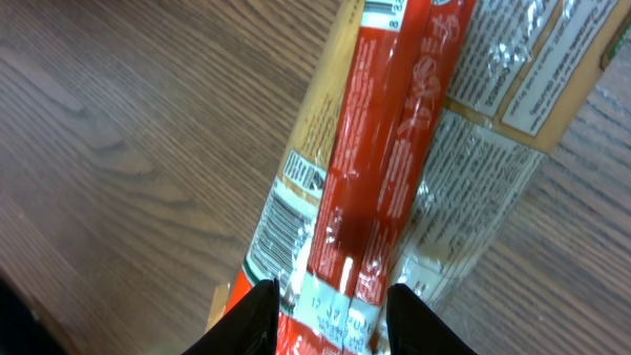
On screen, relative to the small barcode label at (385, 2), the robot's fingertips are lower.
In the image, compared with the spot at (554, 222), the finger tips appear lower.
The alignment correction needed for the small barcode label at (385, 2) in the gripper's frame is 1 cm right and 8 cm up.
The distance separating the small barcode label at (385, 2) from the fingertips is 8 cm.
